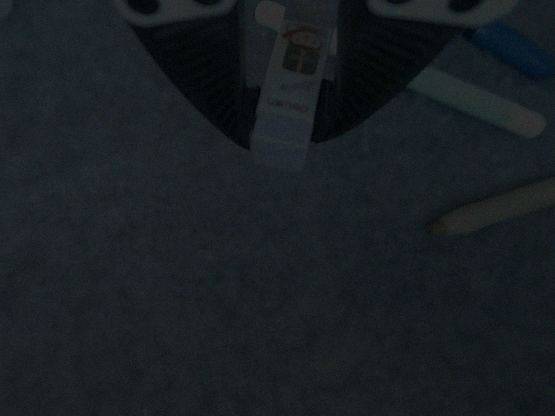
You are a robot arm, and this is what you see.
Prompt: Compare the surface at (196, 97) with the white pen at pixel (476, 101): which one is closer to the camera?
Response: surface at (196, 97)

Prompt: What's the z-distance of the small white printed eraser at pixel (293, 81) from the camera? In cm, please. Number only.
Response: 11.4

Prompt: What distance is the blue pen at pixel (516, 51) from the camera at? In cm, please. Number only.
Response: 18.5

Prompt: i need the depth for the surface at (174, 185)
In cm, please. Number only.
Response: 16.1

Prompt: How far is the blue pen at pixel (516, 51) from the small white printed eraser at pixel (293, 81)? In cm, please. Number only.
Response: 13.6

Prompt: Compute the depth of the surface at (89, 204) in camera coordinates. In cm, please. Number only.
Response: 15.6

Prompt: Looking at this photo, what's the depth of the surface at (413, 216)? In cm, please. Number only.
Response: 16.4

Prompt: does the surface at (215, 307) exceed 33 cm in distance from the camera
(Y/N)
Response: N

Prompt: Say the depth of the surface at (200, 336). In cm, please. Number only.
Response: 14.3

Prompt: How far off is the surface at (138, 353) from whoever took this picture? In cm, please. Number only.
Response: 14.0

